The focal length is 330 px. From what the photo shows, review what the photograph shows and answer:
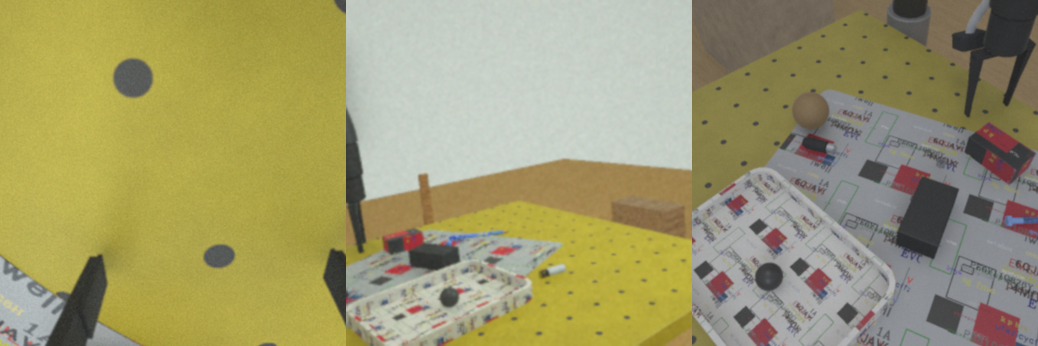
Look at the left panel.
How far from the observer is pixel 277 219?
9.2 centimetres

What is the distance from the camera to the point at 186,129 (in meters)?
0.081

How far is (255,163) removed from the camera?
8.4 centimetres

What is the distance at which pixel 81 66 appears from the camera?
0.245ft

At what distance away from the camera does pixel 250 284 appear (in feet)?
0.338

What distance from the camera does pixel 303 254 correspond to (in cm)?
9.8

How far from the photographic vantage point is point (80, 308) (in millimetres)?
73

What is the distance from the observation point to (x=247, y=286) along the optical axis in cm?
10.4
